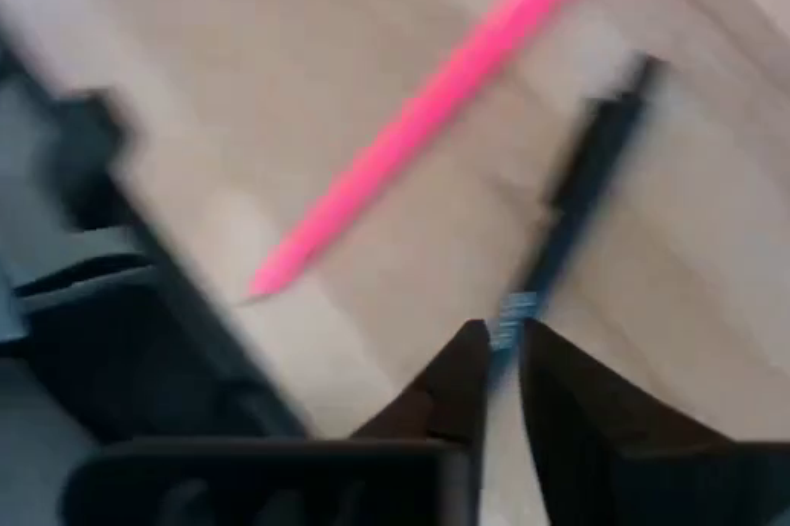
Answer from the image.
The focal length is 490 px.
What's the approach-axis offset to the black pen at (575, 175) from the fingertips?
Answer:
2.5 cm.
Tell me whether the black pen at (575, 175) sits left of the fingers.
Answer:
No.
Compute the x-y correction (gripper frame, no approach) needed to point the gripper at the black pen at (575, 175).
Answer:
Right by 2.0 cm and up by 3.1 cm.
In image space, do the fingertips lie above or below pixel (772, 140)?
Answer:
Below.
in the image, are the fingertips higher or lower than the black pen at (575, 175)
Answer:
Lower.
